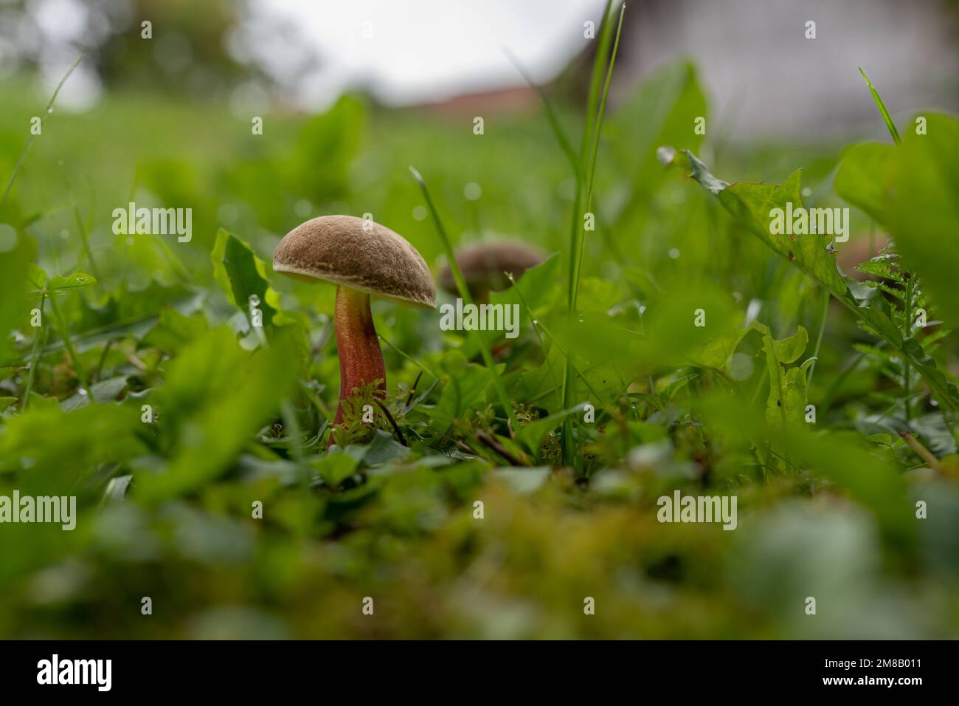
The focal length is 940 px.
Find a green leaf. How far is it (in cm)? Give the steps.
Location: (215, 408)
Edges: (144, 500), (280, 328)
Span in pixels = sqrt((280 - 144)^2 + (500 - 328)^2) = 219 px
Real span: about 4.8 cm
Distance from the camera = focal length * real span / span in pixels = 940 * 4.8 / 219 = 20.6 cm
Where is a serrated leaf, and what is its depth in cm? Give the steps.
Location: (242, 275)
Edges: (217, 232), (269, 325)
Span in pixels = sqrt((269 - 217)^2 + (325 - 232)^2) = 107 px
Real span: about 3.4 cm
Distance from the camera = focal length * real span / span in pixels = 940 * 3.4 / 107 = 29.9 cm
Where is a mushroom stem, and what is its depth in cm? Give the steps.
Location: (355, 345)
Edges: (342, 420), (354, 289)
Span in pixels = sqrt((354 - 342)^2 + (420 - 289)^2) = 132 px
Real span: about 4.1 cm
Distance from the camera = focal length * real span / span in pixels = 940 * 4.1 / 132 = 29.2 cm
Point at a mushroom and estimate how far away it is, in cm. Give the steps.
Location: (355, 283)
Edges: (336, 216), (383, 393)
Span in pixels = sqrt((383 - 336)^2 + (393 - 216)^2) = 183 px
Real span: about 5.5 cm
Distance from the camera = focal length * real span / span in pixels = 940 * 5.5 / 183 = 28.3 cm
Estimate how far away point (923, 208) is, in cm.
22.1
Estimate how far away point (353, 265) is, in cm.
27.8
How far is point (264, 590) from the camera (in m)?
0.19
